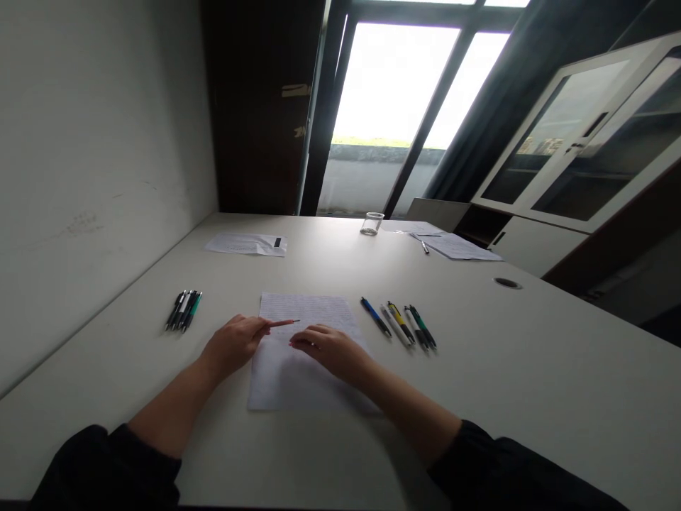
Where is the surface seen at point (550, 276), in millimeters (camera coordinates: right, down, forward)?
(1216, 171, 1759)

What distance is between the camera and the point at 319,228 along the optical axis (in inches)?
40.67

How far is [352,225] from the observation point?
1158 mm

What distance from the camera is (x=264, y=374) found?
13.20 inches

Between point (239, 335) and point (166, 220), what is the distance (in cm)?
58.5

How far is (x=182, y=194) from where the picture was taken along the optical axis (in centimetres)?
69.6

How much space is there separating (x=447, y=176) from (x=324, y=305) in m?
2.12

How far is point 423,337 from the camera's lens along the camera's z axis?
1.646 ft

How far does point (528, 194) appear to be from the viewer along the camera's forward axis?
182.6 centimetres

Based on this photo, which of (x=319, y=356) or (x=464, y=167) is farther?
(x=464, y=167)

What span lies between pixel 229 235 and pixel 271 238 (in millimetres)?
173

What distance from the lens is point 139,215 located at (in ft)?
1.51

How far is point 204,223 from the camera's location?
2.937 ft

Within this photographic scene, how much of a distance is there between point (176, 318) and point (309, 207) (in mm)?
1973

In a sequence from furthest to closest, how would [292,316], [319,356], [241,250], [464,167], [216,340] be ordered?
1. [464,167]
2. [241,250]
3. [292,316]
4. [319,356]
5. [216,340]

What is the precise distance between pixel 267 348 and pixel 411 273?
1.769ft

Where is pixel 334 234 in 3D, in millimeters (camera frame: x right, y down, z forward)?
(-31, -123, 1017)

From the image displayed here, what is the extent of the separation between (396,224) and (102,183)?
118.0cm

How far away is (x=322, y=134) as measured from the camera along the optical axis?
1.78 m

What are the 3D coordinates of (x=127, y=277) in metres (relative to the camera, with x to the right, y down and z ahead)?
(-0.523, 0.073, 0.433)

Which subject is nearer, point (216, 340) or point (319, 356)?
point (216, 340)

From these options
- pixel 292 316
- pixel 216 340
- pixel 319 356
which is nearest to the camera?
pixel 216 340
